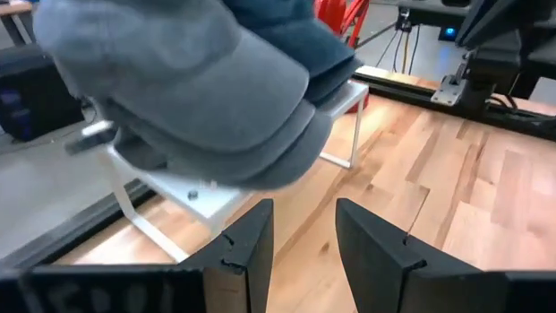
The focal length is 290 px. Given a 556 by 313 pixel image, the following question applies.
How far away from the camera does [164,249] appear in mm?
422

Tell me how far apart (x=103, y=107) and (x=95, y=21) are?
0.08 meters

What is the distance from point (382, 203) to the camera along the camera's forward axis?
0.50m

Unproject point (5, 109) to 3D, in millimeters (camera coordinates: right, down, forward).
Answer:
(-2023, -346, 2138)

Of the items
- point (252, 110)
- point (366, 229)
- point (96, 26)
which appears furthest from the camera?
point (252, 110)

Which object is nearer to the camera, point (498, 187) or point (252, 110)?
point (252, 110)

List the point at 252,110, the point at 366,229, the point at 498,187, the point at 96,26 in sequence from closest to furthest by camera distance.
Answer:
the point at 366,229
the point at 96,26
the point at 252,110
the point at 498,187

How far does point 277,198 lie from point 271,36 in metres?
0.27

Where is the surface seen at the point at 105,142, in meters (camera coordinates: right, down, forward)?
(-0.189, -0.016, 0.315)

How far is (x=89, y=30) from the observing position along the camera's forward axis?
0.680 ft

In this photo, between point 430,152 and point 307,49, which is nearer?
point 307,49

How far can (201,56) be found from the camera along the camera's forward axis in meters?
0.24

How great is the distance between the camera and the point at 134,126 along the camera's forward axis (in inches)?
10.38

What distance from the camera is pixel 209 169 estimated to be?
26.3 cm

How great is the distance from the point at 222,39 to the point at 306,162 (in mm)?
133

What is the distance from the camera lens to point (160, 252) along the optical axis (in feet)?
1.37

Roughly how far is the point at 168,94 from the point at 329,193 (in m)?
0.35

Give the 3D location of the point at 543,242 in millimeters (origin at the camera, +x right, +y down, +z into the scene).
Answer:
(405, 132, 437)

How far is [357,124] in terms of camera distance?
1.632 ft

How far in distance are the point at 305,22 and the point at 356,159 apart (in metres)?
0.30

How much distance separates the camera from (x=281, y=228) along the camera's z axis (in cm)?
45.5

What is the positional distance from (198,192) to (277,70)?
137 mm

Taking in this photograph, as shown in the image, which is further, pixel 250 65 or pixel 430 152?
pixel 430 152
